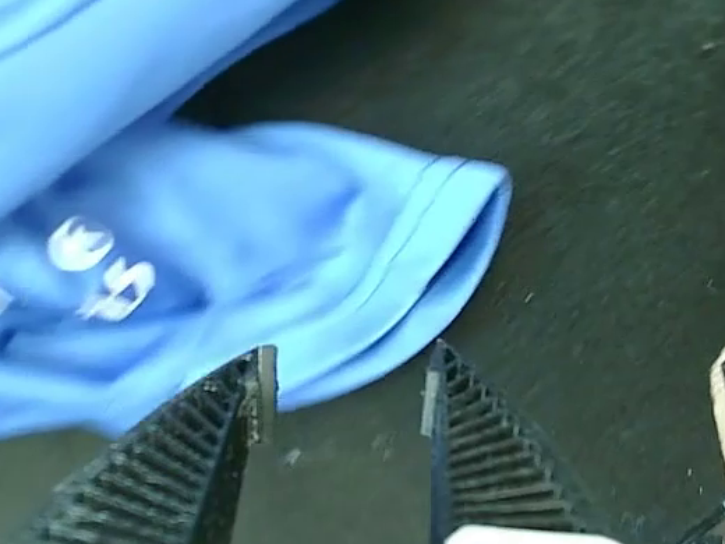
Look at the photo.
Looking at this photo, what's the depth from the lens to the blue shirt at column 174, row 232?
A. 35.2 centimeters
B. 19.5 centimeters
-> B
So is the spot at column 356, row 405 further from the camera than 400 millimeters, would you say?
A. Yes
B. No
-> B
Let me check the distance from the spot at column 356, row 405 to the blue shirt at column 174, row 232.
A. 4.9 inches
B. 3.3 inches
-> B
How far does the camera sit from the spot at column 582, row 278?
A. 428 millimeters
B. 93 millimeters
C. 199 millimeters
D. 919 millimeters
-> C
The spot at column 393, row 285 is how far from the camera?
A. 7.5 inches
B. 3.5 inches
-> A
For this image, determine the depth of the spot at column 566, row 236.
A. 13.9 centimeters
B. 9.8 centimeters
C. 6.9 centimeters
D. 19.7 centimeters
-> D
